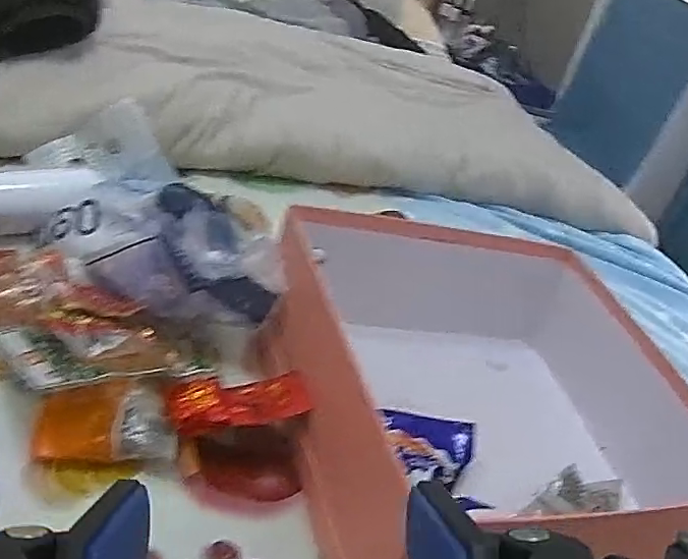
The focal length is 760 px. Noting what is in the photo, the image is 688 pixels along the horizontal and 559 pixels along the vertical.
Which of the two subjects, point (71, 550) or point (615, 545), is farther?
point (615, 545)

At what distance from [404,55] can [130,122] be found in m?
0.771

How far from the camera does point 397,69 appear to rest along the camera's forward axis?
127.3cm

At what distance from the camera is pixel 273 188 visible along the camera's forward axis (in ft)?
2.979

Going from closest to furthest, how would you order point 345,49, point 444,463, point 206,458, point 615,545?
point 615,545, point 206,458, point 444,463, point 345,49

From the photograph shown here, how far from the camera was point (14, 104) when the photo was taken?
74.9cm

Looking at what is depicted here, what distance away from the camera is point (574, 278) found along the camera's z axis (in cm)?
72.8

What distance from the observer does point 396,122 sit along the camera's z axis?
1026mm

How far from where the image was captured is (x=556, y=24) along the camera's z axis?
2089mm

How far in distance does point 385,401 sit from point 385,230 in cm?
14.8

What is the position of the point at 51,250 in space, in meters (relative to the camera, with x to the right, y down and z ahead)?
(-0.239, -0.025, 0.594)

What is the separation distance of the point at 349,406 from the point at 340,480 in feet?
0.157

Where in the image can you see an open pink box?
(605,496)

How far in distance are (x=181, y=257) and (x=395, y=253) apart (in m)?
0.197

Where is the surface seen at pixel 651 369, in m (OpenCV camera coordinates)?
(0.266, 0.074, 0.617)

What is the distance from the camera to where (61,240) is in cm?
62.2

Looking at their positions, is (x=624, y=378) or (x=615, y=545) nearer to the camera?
(x=615, y=545)

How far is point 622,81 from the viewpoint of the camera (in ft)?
6.212
